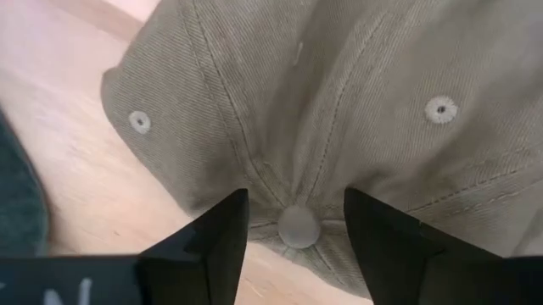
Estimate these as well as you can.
Is the tan hat located at (356, 111) less than 3 cm away from the gripper tips or not? Answer yes or no. Answer: no
Required end-effector translation to the little top button located at (297, 226)? Answer: left: 0.0 cm; down: 1.1 cm; forward: 0.1 cm
